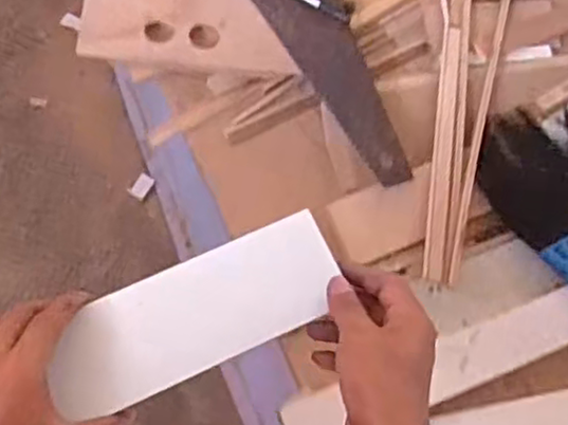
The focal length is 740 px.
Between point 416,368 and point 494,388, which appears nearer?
point 416,368

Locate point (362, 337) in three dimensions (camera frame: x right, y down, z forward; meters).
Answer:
(0.051, 0.082, 0.489)

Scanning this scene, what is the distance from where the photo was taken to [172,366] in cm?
52.4

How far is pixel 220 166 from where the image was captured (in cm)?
80.9

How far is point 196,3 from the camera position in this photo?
2.672ft

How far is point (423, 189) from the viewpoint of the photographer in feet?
2.584

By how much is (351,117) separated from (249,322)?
340 mm

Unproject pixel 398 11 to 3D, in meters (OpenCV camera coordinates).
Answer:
(0.132, -0.235, 0.875)

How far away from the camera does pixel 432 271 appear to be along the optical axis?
75.5cm

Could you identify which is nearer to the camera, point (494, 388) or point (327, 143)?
point (494, 388)

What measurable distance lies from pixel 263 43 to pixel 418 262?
0.292m

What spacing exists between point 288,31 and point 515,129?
10.69 inches

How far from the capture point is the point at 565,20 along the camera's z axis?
0.911 meters

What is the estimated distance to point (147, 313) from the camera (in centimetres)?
52.9

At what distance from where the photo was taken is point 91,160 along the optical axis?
1.499 metres

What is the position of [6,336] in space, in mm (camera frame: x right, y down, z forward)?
(-186, 83, 479)

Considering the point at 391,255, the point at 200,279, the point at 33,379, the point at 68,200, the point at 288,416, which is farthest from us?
the point at 68,200

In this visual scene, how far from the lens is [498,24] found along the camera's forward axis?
869 millimetres

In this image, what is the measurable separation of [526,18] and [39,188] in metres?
0.999

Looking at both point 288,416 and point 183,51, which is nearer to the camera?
point 288,416

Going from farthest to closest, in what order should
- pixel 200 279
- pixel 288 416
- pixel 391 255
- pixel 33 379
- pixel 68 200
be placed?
pixel 68 200 → pixel 391 255 → pixel 288 416 → pixel 200 279 → pixel 33 379

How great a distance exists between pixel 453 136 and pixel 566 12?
0.815 ft

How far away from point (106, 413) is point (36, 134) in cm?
112.7
